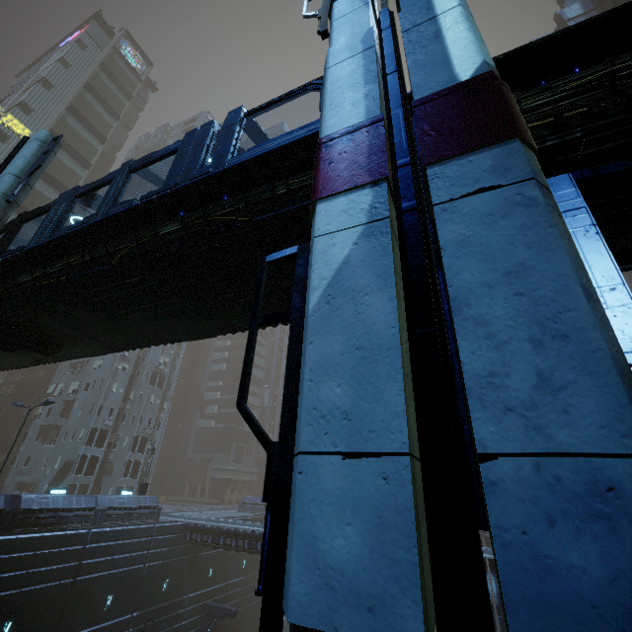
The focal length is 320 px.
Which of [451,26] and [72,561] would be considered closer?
[451,26]

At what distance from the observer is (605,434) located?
5.32 ft

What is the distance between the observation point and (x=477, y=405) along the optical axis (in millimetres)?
1915

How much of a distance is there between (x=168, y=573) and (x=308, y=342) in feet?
123

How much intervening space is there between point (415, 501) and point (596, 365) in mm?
1283

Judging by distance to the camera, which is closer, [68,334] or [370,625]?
[370,625]

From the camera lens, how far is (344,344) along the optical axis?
2484 mm

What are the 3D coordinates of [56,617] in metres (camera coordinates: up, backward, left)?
(-20.06, -21.02, 17.24)

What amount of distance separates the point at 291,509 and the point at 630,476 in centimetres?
190

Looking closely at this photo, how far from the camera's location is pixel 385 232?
112 inches

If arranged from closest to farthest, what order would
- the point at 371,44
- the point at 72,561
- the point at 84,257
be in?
1. the point at 371,44
2. the point at 84,257
3. the point at 72,561

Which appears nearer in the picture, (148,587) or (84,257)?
(84,257)

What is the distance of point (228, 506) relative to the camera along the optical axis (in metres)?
54.9

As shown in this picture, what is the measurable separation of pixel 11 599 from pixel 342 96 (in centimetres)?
3112

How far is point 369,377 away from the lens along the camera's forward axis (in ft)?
7.45

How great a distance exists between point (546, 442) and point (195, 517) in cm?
4083

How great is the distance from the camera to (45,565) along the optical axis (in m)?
20.9

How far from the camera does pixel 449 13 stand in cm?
412

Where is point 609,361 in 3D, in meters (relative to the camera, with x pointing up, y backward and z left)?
(-0.25, -1.75, -1.63)

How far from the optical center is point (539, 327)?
1976mm

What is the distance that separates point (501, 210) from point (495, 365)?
4.19ft

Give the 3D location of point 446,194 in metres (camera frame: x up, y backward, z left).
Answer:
(1.07, -2.76, -1.14)

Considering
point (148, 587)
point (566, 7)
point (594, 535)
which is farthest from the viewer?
point (566, 7)
